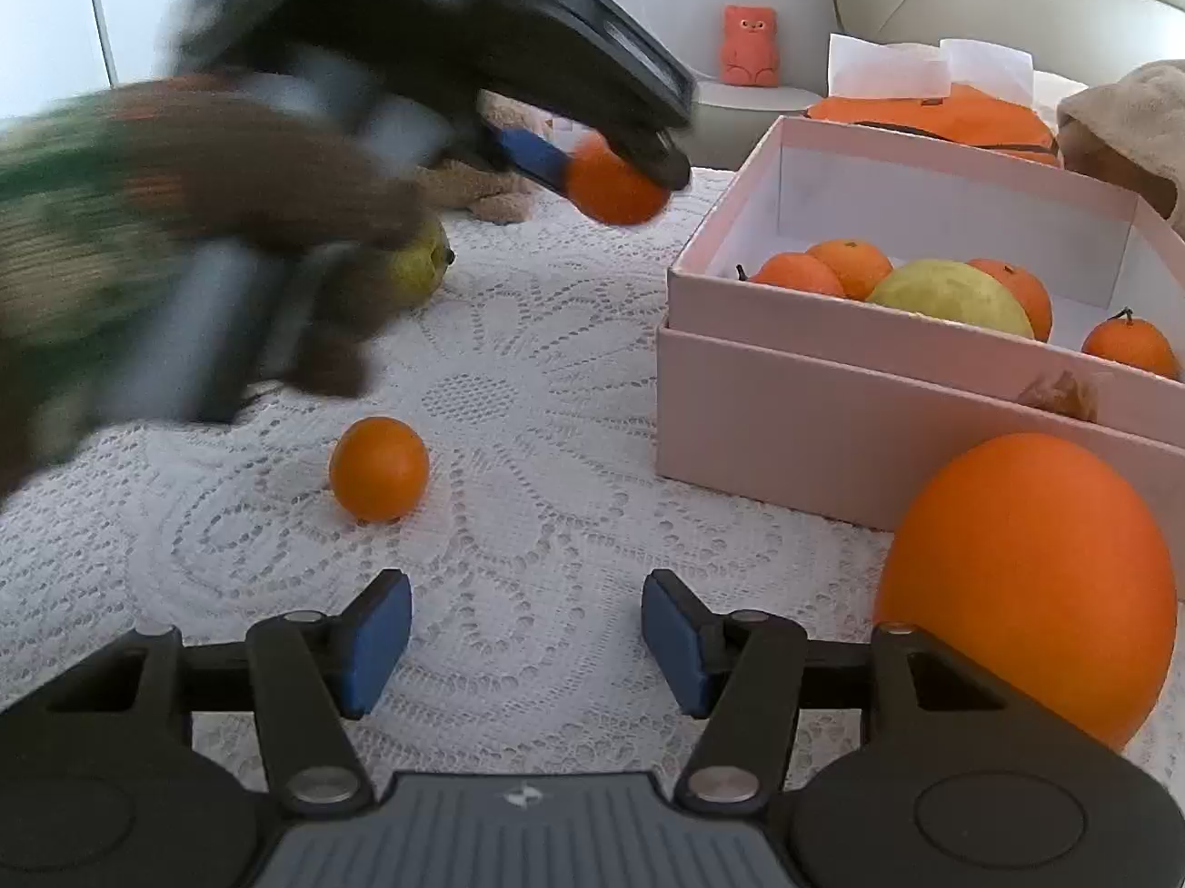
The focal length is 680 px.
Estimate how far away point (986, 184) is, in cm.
25.0
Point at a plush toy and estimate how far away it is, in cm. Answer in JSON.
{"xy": [498, 197], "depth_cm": 36.8}
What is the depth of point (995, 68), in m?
0.25
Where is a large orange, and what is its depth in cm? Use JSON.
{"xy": [1028, 553], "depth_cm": 9.4}
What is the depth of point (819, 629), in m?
0.15
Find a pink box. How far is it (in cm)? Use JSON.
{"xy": [806, 401], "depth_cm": 15.8}
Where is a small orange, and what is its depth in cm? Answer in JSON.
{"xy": [377, 463], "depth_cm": 18.1}
